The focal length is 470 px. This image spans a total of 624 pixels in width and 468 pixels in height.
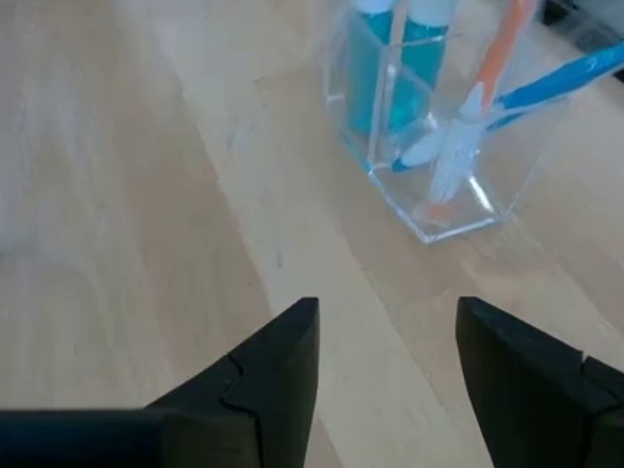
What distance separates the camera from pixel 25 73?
1.052 ft

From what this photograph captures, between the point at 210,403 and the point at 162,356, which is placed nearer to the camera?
the point at 210,403

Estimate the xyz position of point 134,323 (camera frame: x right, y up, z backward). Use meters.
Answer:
(-0.076, -0.039, -0.208)

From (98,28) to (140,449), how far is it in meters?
0.392

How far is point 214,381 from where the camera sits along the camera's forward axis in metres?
0.066

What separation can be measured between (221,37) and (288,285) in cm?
22.5

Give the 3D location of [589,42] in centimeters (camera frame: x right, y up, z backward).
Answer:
(21.8, 15.0, -35.1)

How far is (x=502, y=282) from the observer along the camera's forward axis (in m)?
0.222

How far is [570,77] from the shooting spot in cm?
17.9

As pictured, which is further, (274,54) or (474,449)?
(274,54)

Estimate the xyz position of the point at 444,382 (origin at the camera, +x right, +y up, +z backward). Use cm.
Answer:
(5.5, -6.2, -19.1)

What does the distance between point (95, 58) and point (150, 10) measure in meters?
0.073

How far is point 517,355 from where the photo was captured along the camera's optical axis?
2.90 inches

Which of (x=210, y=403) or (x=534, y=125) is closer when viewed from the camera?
(x=210, y=403)

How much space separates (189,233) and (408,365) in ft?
0.406

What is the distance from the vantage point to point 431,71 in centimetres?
23.4

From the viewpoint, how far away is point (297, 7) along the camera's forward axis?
0.384 metres

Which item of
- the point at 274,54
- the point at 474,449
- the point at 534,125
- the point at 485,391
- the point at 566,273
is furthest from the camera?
the point at 274,54

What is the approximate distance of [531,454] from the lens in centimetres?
7.0

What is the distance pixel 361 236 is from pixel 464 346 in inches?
5.62

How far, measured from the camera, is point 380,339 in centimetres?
20.3

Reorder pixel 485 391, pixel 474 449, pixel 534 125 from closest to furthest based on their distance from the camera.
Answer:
pixel 485 391
pixel 474 449
pixel 534 125

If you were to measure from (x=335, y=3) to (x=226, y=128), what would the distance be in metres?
0.177
